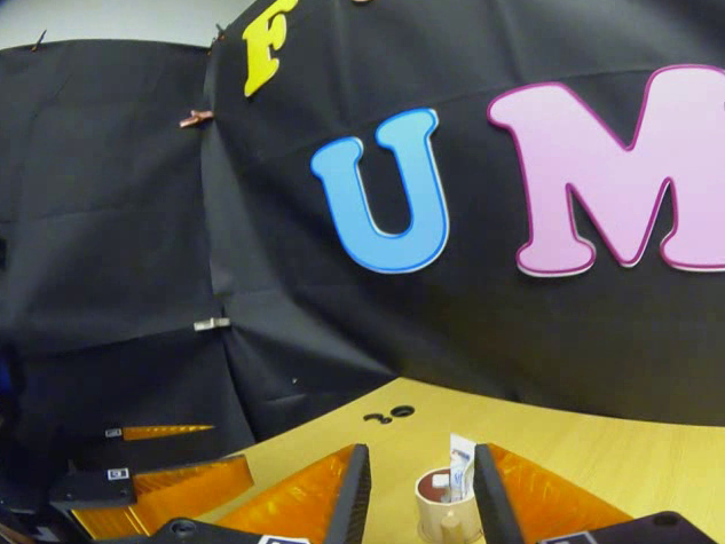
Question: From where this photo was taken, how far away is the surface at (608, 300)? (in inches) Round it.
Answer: 17

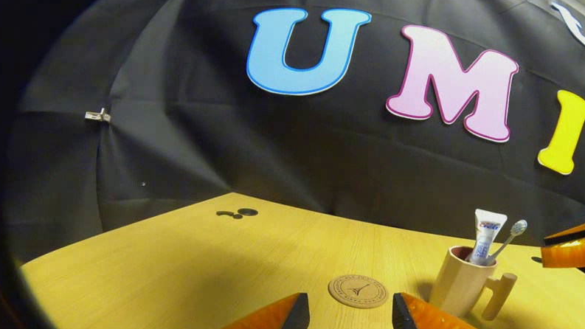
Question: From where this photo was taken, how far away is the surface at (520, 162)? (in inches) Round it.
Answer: 17

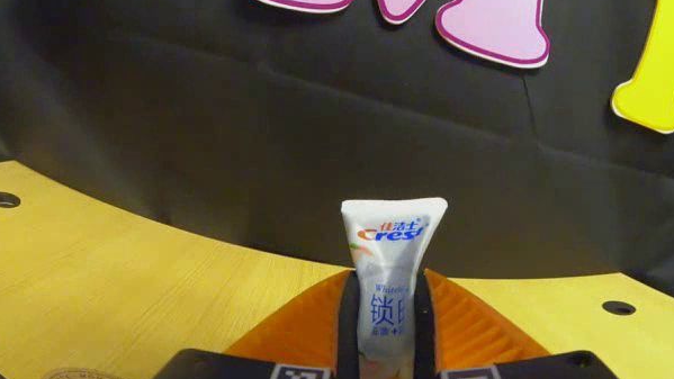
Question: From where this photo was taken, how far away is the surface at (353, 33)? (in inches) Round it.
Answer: 13

